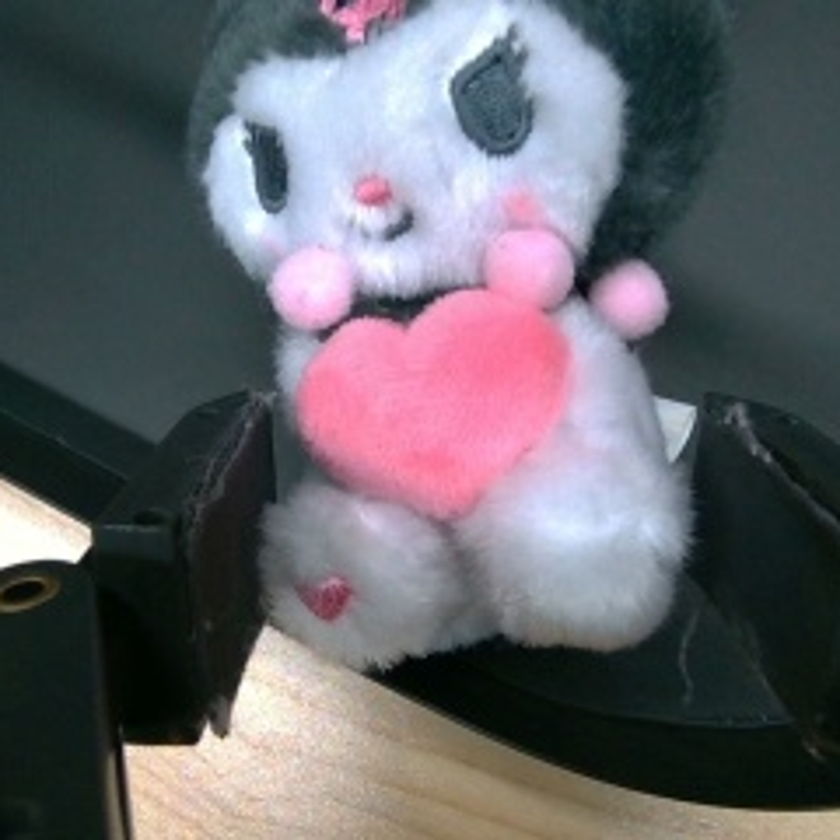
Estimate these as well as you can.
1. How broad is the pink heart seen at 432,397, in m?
0.02
